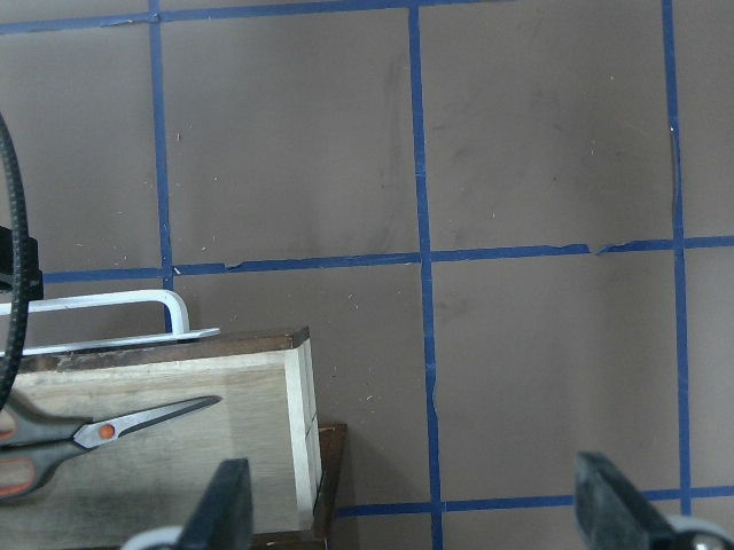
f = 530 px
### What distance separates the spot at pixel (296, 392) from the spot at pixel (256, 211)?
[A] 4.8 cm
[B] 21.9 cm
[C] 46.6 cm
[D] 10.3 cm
[B] 21.9 cm

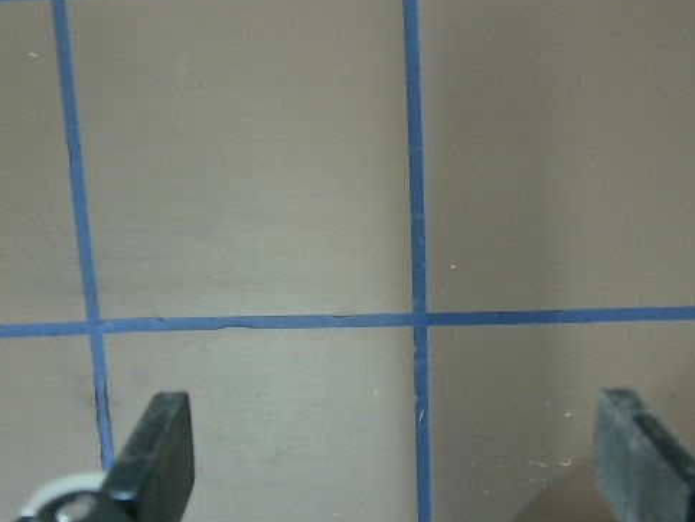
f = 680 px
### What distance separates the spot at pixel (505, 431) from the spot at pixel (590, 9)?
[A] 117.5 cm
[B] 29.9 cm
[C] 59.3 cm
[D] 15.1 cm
[B] 29.9 cm

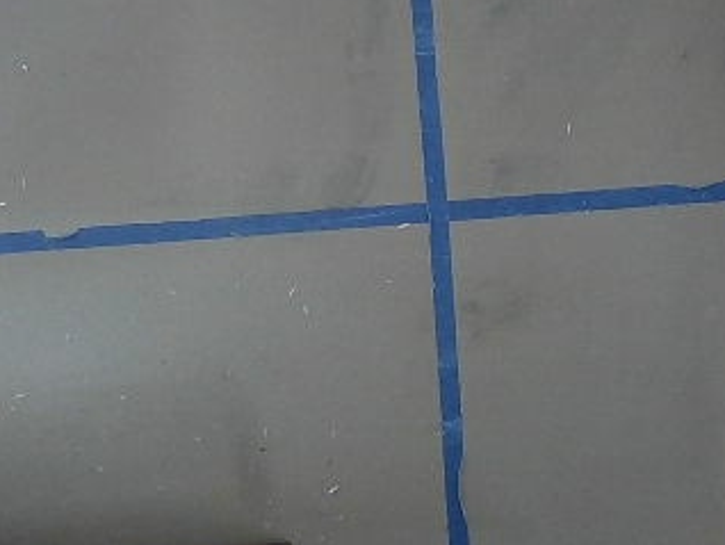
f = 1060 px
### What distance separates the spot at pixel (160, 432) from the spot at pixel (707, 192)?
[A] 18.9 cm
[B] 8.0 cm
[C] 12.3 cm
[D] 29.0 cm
[D] 29.0 cm

